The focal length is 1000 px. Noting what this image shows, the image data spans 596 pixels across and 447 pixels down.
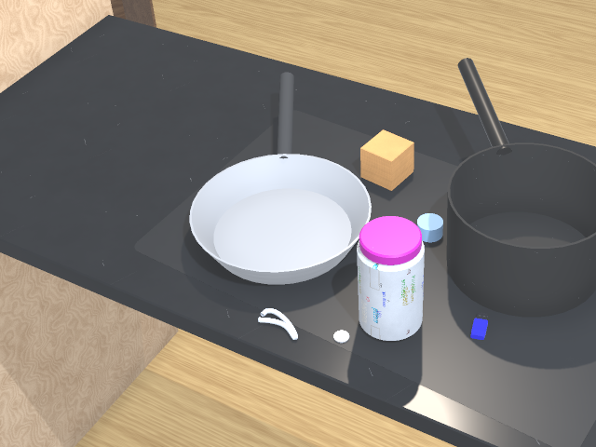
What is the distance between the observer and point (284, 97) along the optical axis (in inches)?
58.29

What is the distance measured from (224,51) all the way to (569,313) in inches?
31.02

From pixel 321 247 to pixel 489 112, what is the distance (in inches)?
11.13

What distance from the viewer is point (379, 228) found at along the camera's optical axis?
3.729 feet

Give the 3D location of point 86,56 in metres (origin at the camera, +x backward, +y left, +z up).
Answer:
(-1.731, 0.366, 0.289)

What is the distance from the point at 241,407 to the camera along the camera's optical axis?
87.58 inches

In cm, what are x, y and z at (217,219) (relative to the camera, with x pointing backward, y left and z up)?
(-137.2, 11.0, 0.6)

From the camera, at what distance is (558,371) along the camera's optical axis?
114.4cm

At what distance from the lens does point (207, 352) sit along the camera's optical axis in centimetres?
235.3

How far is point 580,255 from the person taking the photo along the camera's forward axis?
3.779 feet

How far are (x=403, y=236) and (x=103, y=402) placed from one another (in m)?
1.283

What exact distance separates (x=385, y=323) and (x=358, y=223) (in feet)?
0.637

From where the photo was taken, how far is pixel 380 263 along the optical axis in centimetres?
111.1

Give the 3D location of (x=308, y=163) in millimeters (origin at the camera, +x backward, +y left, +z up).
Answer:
(-1403, -15, 84)

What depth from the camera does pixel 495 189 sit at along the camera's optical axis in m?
1.321

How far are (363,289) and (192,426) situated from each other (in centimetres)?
114.4

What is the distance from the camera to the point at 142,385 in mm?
2291

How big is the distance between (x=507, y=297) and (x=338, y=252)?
9.16 inches
